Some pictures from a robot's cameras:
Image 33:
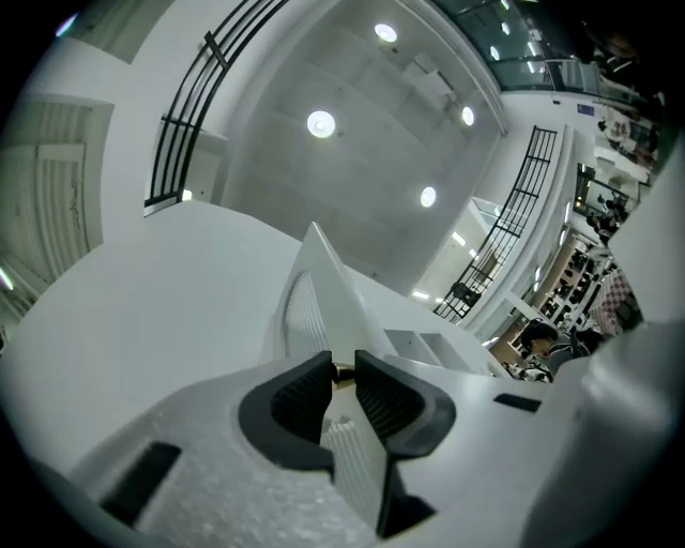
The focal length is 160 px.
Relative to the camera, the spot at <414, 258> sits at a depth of 5.67 m.
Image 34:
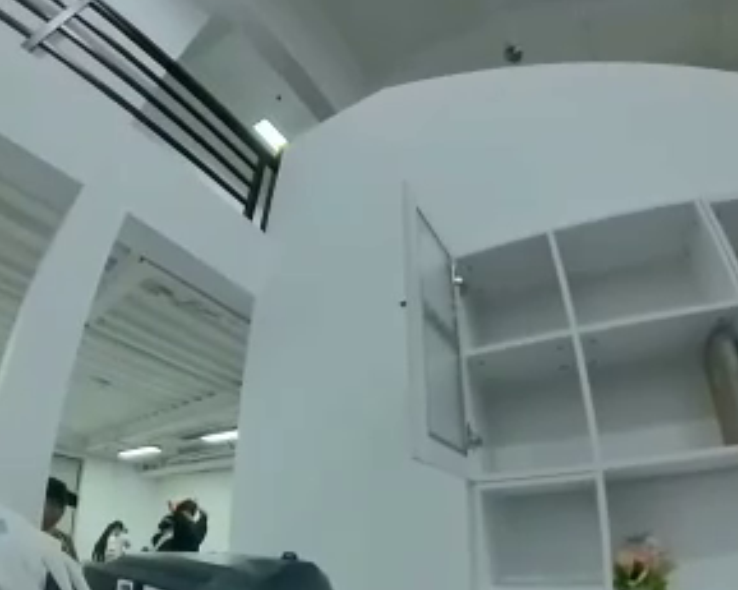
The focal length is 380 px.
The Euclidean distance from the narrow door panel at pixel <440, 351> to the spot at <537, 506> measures 0.52 m.
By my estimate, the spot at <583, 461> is 0.86 m from the camera.
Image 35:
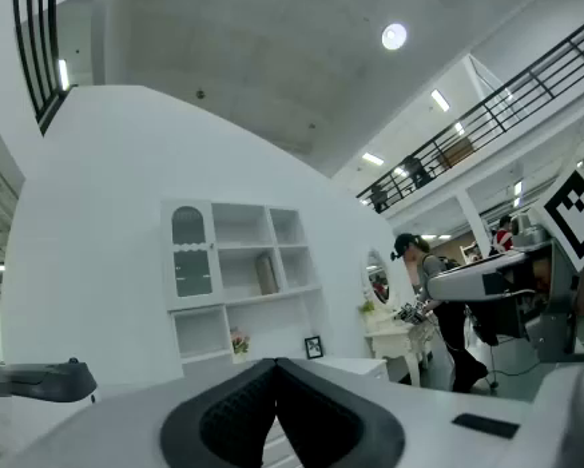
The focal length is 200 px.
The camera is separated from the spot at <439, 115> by 5.20 m.
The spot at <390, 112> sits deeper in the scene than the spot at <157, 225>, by 3.99 m.
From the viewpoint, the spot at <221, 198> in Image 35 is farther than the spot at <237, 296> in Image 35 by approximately 0.29 m.
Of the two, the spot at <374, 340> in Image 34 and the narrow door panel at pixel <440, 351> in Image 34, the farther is the spot at <374, 340> in Image 34.
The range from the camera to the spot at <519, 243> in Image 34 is 1.05 m.
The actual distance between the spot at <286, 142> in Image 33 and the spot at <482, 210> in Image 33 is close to 6.72 m.
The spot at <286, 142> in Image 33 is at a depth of 3.18 m.
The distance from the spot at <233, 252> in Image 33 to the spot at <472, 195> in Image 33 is 6.90 m.
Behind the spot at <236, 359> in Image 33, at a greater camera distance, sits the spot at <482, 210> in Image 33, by 4.15 m.
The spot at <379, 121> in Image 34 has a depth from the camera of 2.32 m.
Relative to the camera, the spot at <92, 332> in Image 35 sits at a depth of 0.72 m.
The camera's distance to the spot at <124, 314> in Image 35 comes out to 0.86 m.
